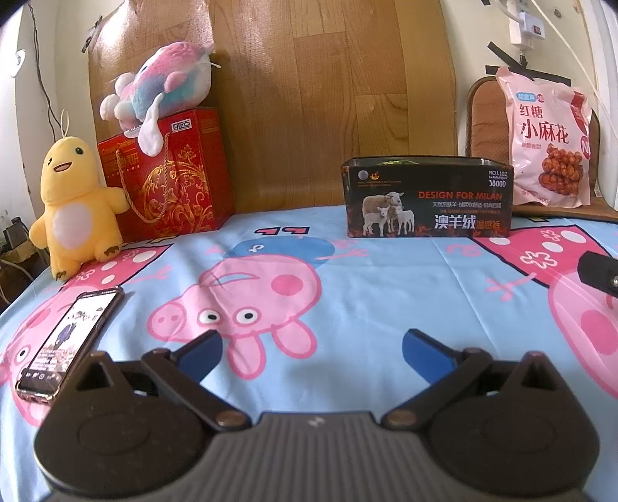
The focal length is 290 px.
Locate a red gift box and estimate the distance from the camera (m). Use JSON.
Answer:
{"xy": [169, 174], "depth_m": 0.381}

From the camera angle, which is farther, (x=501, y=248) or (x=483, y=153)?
(x=483, y=153)

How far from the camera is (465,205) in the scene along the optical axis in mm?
275

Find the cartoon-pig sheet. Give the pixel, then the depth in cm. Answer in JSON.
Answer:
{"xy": [366, 278], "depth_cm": 24.2}

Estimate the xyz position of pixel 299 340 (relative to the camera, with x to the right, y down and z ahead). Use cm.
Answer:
(-1.1, 4.9, 18.4)

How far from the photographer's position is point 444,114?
0.40 meters

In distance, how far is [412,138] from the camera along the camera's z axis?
43.4cm

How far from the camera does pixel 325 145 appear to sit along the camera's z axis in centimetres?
45.4

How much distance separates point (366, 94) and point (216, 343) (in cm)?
43.4

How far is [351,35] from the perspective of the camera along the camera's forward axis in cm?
34.7

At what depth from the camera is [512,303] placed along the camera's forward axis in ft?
0.59

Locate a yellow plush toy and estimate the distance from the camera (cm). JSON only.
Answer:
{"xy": [77, 211], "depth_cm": 31.1}

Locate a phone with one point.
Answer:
(70, 340)

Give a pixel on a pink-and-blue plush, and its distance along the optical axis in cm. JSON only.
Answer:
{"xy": [162, 85], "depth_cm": 29.7}

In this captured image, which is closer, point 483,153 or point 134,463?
point 134,463

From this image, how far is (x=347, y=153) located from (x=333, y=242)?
0.22 m

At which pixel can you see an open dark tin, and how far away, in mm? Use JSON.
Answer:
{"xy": [426, 196], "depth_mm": 283}

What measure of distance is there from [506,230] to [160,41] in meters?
0.65

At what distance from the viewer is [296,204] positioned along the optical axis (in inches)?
19.74

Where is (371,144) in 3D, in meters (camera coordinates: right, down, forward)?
(0.093, -0.203, 0.448)

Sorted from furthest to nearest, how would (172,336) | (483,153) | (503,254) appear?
(483,153), (503,254), (172,336)

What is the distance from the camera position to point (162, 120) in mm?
337
